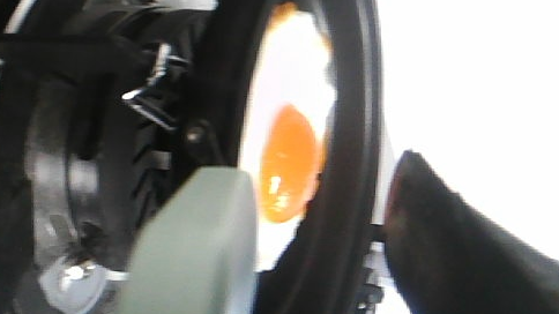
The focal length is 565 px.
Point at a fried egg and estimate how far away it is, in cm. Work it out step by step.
Position in the image: (294, 135)
Edges: (261, 270), (306, 13)
Apparent size = √((306 − 261)² + (270 − 13)²) = 261 px
Actual size ≈ 10.1 cm
Depth = focal length × actual size / apparent size = 565 × 10.1 / 261 = 21.9 cm
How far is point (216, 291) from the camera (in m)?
0.081
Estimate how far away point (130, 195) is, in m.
0.198
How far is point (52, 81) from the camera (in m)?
0.186
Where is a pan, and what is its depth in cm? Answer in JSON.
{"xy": [351, 142], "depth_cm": 27.8}
